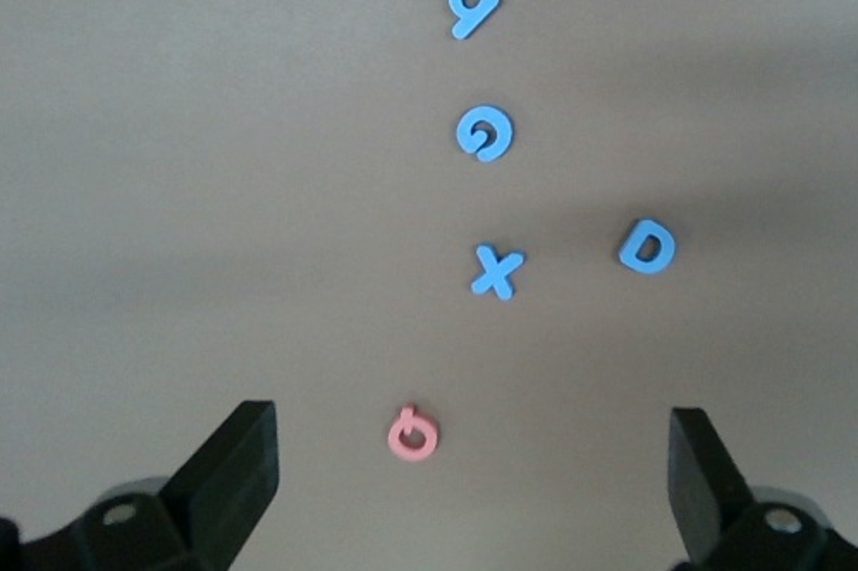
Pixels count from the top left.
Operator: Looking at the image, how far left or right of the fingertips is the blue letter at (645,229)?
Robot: right: 8.9 cm
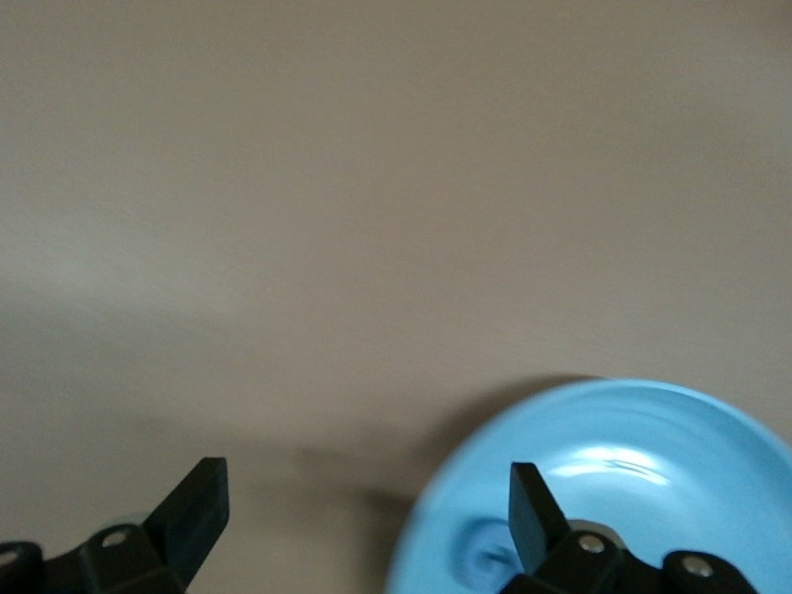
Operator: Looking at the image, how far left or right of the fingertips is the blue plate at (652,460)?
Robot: right: 12.9 cm
